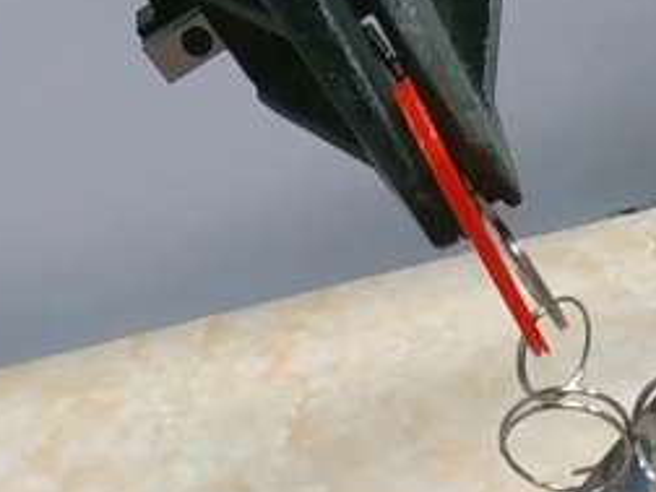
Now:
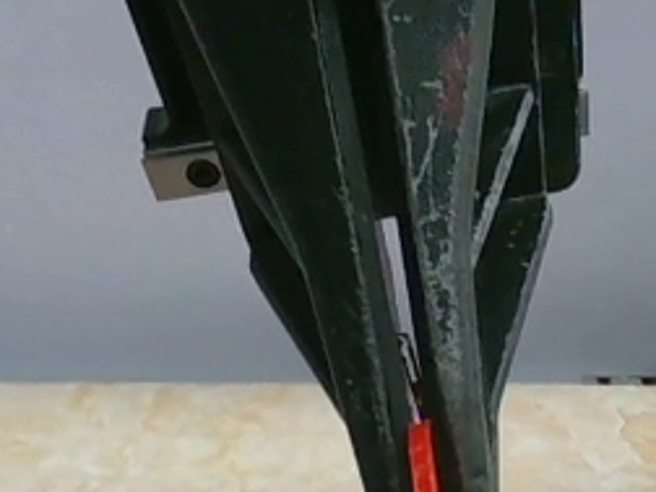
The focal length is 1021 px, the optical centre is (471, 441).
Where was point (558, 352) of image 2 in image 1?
[577, 193]
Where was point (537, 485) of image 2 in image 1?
[583, 321]
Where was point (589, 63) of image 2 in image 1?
out of view
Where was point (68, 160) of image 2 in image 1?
[67, 126]
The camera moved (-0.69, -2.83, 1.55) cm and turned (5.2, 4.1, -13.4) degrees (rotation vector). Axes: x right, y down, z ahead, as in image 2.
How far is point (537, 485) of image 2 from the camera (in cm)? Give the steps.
In image 1: (583, 321)
Lens distortion: small
Without the rotation = (583, 321) rotated by (-5.2, -4.1, 13.4) degrees = (523, 434)
Parallax in y = 434 - 485 = -51 px
Pixels from centre = 434 - 441 = -7 px
Depth = (focal length × move down - pixels from centre × move ahead) / parallax = (1021 × (-2.83) - (-7) × 1.55) / (-51) = (-2889.43 - (-10.85)) / (-51) = -2878.58 / (-51) = 56.4 cm
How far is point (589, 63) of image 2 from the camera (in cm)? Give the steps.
In image 1: out of view, so can't triangulate
Depth by eye ≈ 61.7 cm
